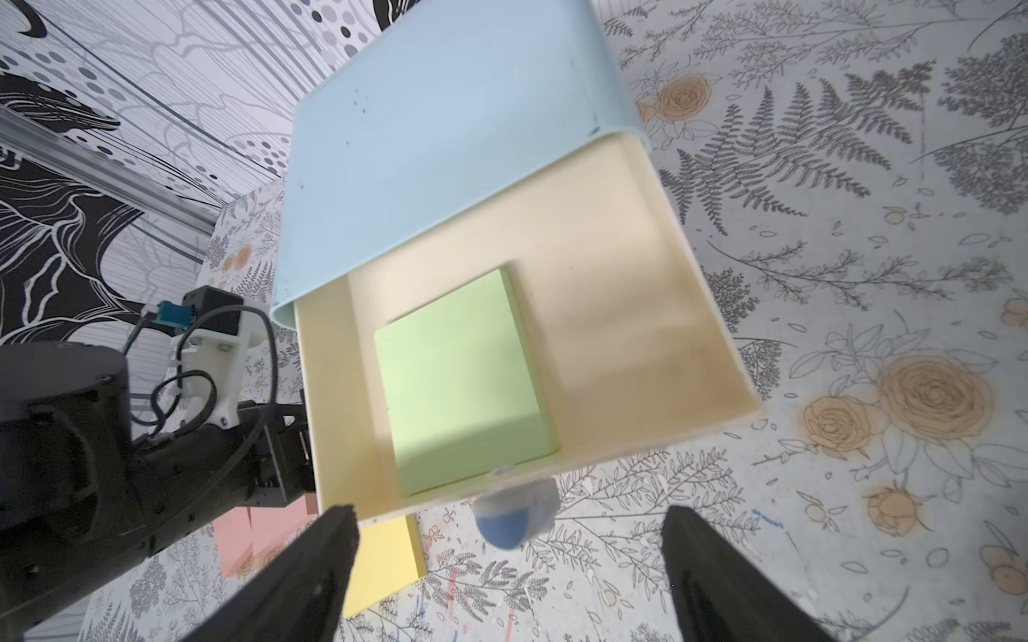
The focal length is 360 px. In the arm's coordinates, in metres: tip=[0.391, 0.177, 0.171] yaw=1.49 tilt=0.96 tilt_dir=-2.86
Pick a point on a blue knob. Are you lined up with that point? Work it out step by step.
Blue knob: at (504, 523)
Going straight down, the gripper lands at: (625, 505)
Gap right in the picture ≈ -0.015 m
Gap up in the picture ≈ -0.001 m
Picture right, in the arm's axes = (cos(yaw), sin(yaw)) = (cos(1.49), sin(1.49)) = (0.081, 0.997)
Picture up, in the arm's axes = (-sin(yaw), cos(yaw)) = (-0.997, 0.081)
Move = gap right × picture right + gap up × picture up = -0.015 × (0.081, 0.997) + (-0.001) × (-0.997, 0.081) = (0.000, -0.015) m
Target = tip + move = (0.391, 0.177) + (0.000, -0.015) = (0.391, 0.162) m
Distance to move = √(0.000² + (-0.015)²) = 0.015 m
Lined up (within 0.02 m)? 0.015 < 0.02, so yes
